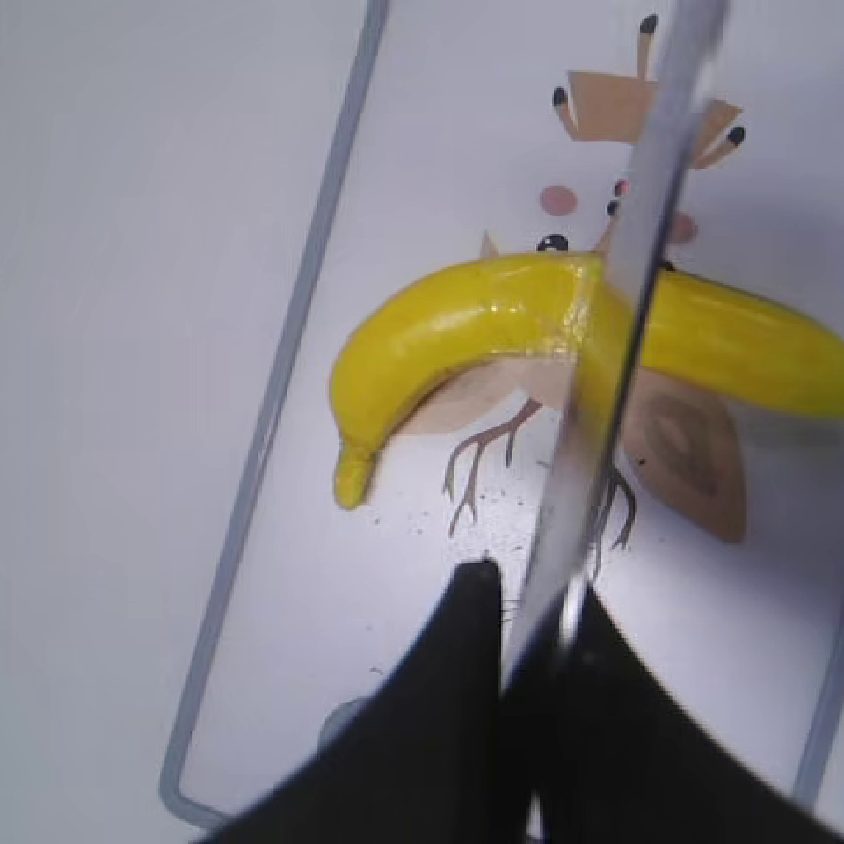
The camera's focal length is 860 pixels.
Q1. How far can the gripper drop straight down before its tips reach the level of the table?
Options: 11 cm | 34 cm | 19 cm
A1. 19 cm

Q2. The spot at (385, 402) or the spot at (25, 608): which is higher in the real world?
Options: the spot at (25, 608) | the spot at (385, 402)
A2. the spot at (385, 402)

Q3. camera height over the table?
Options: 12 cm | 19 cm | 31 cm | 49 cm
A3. 31 cm

